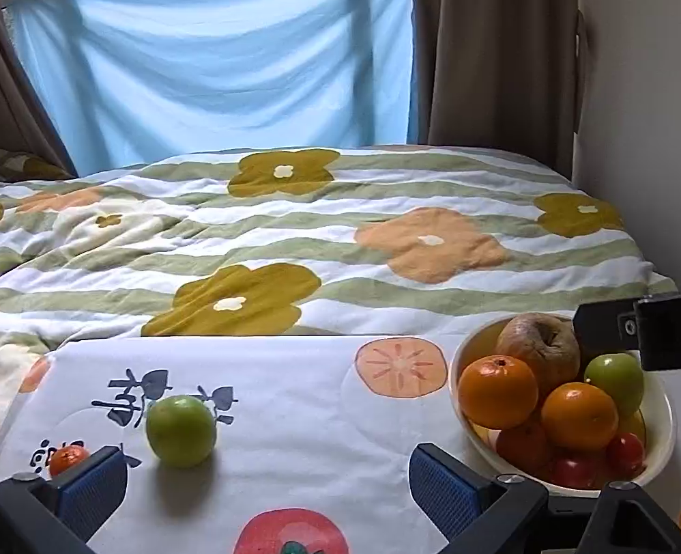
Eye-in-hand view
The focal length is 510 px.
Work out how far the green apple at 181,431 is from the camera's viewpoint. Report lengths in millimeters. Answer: Close to 333 millimetres.
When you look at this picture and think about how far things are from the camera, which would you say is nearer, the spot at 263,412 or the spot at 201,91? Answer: The spot at 263,412 is the nearer one.
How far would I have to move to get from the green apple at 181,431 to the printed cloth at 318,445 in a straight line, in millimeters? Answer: About 103 millimetres, straight-line.
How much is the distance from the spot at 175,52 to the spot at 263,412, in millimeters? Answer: They're about 1438 millimetres apart.
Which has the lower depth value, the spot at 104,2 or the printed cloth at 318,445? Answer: That's the printed cloth at 318,445.
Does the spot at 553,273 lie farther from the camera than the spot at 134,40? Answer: No.
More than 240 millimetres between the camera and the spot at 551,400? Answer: Yes.
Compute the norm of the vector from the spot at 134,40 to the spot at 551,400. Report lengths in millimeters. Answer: About 1604 millimetres apart.
